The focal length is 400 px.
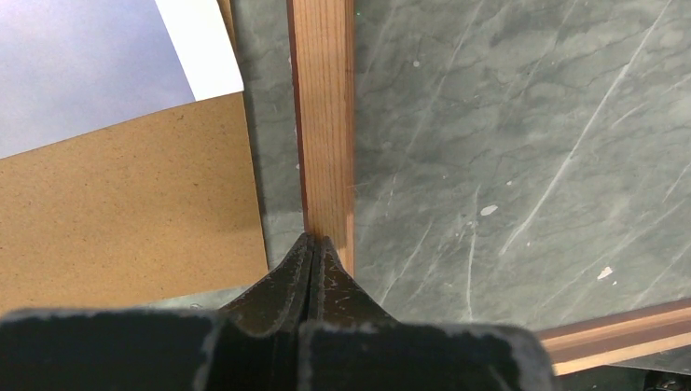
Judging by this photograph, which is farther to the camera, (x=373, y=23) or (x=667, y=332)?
(x=667, y=332)

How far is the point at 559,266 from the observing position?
0.226 metres

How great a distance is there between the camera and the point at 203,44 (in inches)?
4.60

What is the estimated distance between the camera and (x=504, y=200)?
0.189 meters

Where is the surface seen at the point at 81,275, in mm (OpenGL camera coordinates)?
(-101, -31, -149)

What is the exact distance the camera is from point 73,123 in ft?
0.393

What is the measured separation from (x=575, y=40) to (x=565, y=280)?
14.0cm

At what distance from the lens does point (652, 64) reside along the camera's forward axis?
169 mm

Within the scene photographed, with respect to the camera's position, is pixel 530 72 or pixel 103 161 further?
pixel 530 72

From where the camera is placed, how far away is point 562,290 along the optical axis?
0.239 m

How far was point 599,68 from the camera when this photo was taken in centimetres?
16.4

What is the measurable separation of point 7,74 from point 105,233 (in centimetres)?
5.9

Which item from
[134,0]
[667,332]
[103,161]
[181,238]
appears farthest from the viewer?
[667,332]

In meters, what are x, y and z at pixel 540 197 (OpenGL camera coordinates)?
(0.093, -0.001, -0.194)

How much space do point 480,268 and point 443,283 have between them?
0.021 meters

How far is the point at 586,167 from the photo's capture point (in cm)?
19.1

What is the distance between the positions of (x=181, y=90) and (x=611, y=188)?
20.2cm

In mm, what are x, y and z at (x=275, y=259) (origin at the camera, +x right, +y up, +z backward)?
(-30, -28, -174)

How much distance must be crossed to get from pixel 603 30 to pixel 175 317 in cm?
18.1

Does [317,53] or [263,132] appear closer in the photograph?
[317,53]

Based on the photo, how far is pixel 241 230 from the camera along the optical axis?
157 millimetres

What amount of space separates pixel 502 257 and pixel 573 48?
104 millimetres

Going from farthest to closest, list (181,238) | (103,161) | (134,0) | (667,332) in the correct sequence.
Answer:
(667,332), (181,238), (103,161), (134,0)
